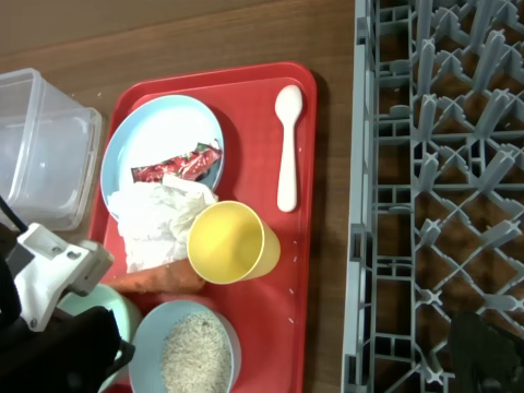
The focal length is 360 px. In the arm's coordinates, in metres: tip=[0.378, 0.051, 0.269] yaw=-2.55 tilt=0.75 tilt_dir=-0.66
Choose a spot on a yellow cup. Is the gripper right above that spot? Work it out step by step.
Yellow cup: pixel (234, 249)
Going straight down, the gripper lands at: (350, 307)
Gap right in the picture: about -0.131 m
Gap up in the picture: about 0.058 m
Picture right, in the arm's axes = (cos(yaw), sin(yaw)) = (cos(-2.55), sin(-2.55)) = (-0.830, -0.558)
Picture up, in the arm's axes = (-sin(yaw), cos(yaw)) = (0.558, -0.830)
Move = gap right * picture right + gap up * picture up = -0.131 * (-0.830, -0.558) + 0.058 * (0.558, -0.830) = (0.141, 0.025) m
New position = tip + move = (0.378, 0.051) + (0.141, 0.025) = (0.519, 0.076) m
Distance to move = sqrt(0.141^2 + 0.025^2) = 0.143 m
Lined up (within 0.02 m)? 0.143 >= 0.02, so no
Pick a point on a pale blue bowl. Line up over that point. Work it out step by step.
Pale blue bowl: pixel (158, 322)
Going straight down, the gripper lands at: (350, 307)
Gap right in the picture: about -0.214 m
Gap up in the picture: about -0.020 m
Picture right, in the arm's axes = (cos(yaw), sin(yaw)) = (cos(-2.55), sin(-2.55)) = (-0.830, -0.558)
Picture up, in the arm's axes = (-sin(yaw), cos(yaw)) = (0.558, -0.830)
Move = gap right * picture right + gap up * picture up = -0.214 * (-0.830, -0.558) + (-0.020) * (0.558, -0.830) = (0.166, 0.136) m
New position = tip + move = (0.378, 0.051) + (0.166, 0.136) = (0.544, 0.187) m
Distance to move = sqrt(0.166^2 + 0.136^2) = 0.215 m
Lined up before the move (within 0.02 m)? 0.215 >= 0.02, so no
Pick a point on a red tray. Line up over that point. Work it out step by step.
Red tray: pixel (263, 304)
Going straight down, the gripper lands at: (350, 307)
Gap right in the picture: about -0.102 m
Gap up in the picture: about 0.000 m
Picture right, in the arm's axes = (cos(yaw), sin(yaw)) = (cos(-2.55), sin(-2.55)) = (-0.830, -0.558)
Picture up, in the arm's axes = (-sin(yaw), cos(yaw)) = (0.558, -0.830)
Move = gap right * picture right + gap up * picture up = -0.102 * (-0.830, -0.558) + 0.000 * (0.558, -0.830) = (0.085, 0.057) m
New position = tip + move = (0.378, 0.051) + (0.085, 0.057) = (0.463, 0.108) m
Distance to move = sqrt(0.085^2 + 0.057^2) = 0.102 m
Lined up before the move (within 0.02 m)? 0.102 >= 0.02, so no
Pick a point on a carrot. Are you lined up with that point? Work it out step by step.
Carrot: pixel (173, 278)
Going straight down, the gripper lands at: (350, 307)
Gap right in the picture: about -0.194 m
Gap up in the picture: about 0.025 m
Picture right, in the arm's axes = (cos(yaw), sin(yaw)) = (cos(-2.55), sin(-2.55)) = (-0.830, -0.558)
Picture up, in the arm's axes = (-sin(yaw), cos(yaw)) = (0.558, -0.830)
Move = gap right * picture right + gap up * picture up = -0.194 * (-0.830, -0.558) + 0.025 * (0.558, -0.830) = (0.175, 0.088) m
New position = tip + move = (0.378, 0.051) + (0.175, 0.088) = (0.553, 0.139) m
Distance to move = sqrt(0.175^2 + 0.088^2) = 0.196 m
Lined up (within 0.02 m)? 0.196 >= 0.02, so no
